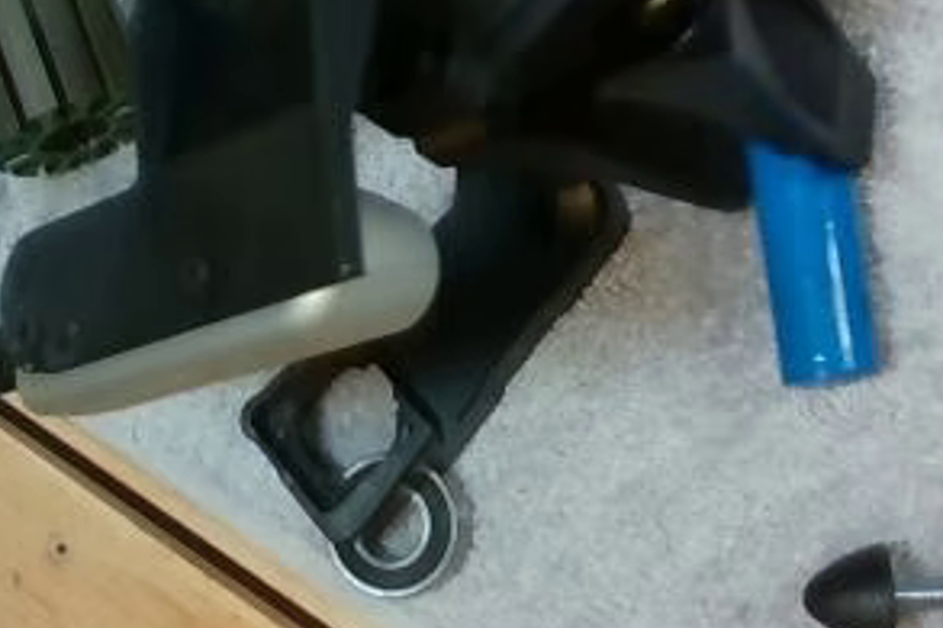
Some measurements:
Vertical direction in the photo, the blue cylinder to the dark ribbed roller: up.
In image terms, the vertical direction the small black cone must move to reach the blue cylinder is up.
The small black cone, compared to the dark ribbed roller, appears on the right side in the image.
